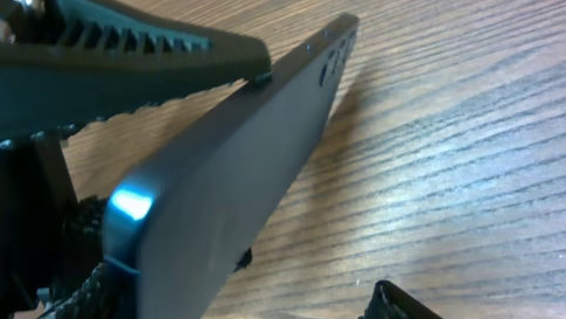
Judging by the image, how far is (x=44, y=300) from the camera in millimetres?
126

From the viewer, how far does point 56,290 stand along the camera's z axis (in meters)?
0.130

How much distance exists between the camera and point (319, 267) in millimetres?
222

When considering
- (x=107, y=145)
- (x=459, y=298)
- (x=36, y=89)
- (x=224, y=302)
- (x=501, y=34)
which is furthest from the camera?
(x=107, y=145)

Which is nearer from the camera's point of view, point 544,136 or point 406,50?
point 544,136

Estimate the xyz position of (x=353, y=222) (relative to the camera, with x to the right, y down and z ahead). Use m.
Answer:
(0.039, 0.036, 0.221)

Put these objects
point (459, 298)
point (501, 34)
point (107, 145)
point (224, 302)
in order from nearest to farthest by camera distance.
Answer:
point (459, 298) → point (501, 34) → point (224, 302) → point (107, 145)

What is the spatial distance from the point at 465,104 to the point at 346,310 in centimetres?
12.9

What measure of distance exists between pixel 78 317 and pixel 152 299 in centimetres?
1.6

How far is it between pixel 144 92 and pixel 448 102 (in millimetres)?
182

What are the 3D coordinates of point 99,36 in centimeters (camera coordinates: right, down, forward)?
(-5.3, -3.5, 10.4)

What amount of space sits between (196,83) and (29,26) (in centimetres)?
4.6

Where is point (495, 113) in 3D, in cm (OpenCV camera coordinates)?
(11.0, -2.4, 20.7)

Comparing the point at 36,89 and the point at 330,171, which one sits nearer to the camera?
the point at 36,89

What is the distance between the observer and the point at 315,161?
9.35 inches

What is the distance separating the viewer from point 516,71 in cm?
20.8

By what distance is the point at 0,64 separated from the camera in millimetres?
65

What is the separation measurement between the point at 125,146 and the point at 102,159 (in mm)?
27

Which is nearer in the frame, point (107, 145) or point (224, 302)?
point (224, 302)

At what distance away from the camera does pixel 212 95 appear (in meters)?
0.280

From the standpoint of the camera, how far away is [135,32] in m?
0.102

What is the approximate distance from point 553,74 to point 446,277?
11.6cm

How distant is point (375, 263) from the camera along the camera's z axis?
21.2 cm
